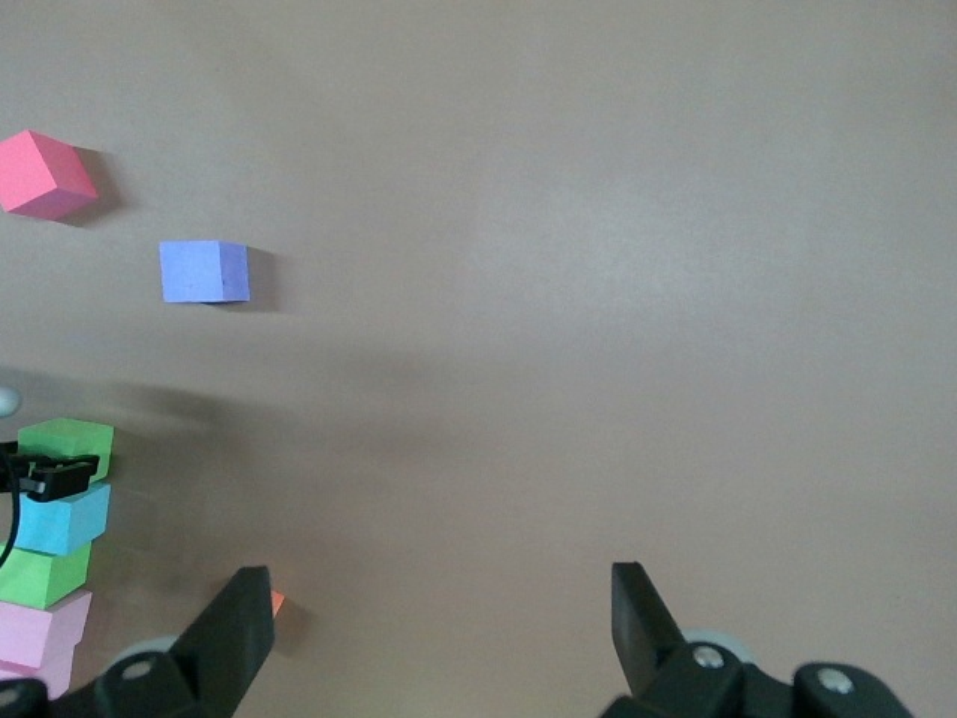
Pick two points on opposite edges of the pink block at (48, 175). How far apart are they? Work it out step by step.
Real size ≈ 8.4 cm
Edge pixels: (48, 136), (48, 219)
Apparent size = 219 - 136 = 83 px
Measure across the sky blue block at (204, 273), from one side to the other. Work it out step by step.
Real size ≈ 6.1 cm
Edge pixels: (204, 240), (204, 302)
Apparent size = 302 - 240 = 62 px
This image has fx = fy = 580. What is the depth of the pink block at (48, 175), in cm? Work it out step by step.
Depth = focal length * real size / apparent size = 580 * 8.4 / 83 = 58.7 cm
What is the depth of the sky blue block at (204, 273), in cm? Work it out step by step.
Depth = focal length * real size / apparent size = 580 * 6.1 / 62 = 57.1 cm
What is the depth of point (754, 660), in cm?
64.6
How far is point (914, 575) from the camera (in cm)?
62.6
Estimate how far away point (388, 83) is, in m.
0.59
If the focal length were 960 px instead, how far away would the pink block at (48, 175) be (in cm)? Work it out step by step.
Depth = focal length * real size / apparent size = 960 * 8.4 / 83 = 97.2 cm
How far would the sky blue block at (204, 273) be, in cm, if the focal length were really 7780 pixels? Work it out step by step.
Depth = focal length * real size / apparent size = 7780 * 6.1 / 62 = 765.5 cm
